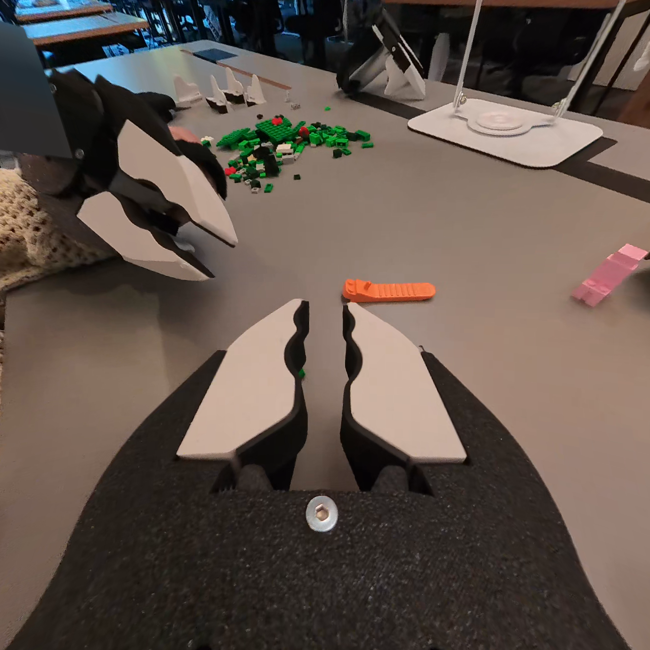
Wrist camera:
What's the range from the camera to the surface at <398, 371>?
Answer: roughly 86 millimeters
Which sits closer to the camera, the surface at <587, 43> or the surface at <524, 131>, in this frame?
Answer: the surface at <524, 131>
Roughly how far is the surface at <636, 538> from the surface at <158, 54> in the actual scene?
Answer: roughly 1801 millimeters
